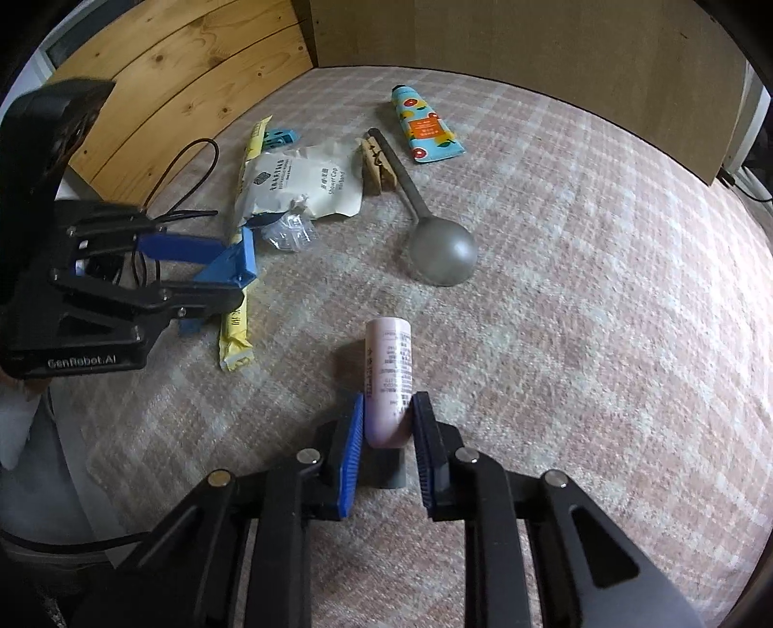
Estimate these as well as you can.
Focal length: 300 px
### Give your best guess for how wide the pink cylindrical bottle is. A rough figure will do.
Around 2 cm, I'd say.

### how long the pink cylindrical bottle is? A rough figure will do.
5 cm, roughly.

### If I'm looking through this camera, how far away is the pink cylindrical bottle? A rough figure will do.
Estimated at 12 cm.

